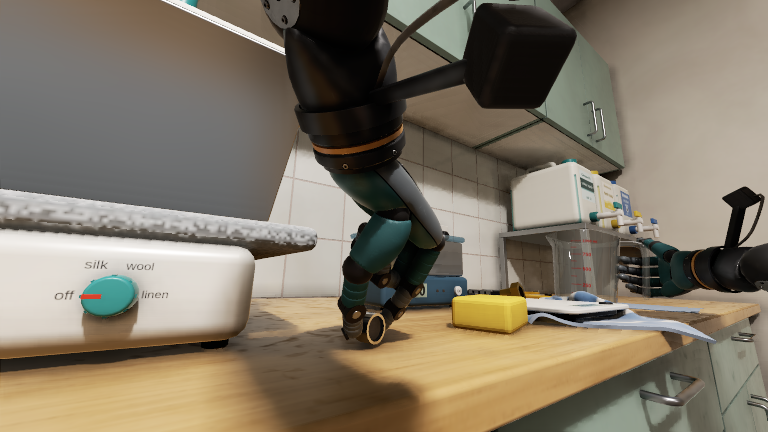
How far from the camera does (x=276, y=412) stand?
0.377 feet

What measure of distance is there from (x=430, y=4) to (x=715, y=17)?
1.425 metres

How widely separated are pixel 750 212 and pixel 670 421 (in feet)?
3.916

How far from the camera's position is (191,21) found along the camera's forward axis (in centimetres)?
27.1

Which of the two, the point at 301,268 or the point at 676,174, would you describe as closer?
the point at 301,268

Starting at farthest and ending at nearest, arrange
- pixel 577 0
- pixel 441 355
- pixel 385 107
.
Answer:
1. pixel 577 0
2. pixel 441 355
3. pixel 385 107

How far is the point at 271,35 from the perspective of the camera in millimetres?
662

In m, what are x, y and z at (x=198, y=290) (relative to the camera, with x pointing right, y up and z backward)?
(-0.127, -0.051, -0.195)

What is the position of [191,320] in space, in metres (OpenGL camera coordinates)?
(-0.129, -0.070, -0.190)

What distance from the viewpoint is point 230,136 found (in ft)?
1.141

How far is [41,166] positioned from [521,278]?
4.577 feet

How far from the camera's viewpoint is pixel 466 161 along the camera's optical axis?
1161mm

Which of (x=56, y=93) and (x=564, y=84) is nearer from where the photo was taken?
(x=56, y=93)

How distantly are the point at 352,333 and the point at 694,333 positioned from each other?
443 mm

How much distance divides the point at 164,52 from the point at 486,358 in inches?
15.64

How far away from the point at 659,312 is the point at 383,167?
736mm

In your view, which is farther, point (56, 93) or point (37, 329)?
point (56, 93)

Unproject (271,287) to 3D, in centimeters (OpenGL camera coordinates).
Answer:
(-26.4, -16.8, -66.5)

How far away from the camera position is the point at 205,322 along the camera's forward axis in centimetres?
19.4

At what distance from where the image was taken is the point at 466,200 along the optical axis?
3.678ft

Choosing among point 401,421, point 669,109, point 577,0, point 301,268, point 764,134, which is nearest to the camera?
point 401,421

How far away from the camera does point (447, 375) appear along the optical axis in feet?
0.541

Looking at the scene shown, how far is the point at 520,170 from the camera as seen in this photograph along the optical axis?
139.3 cm
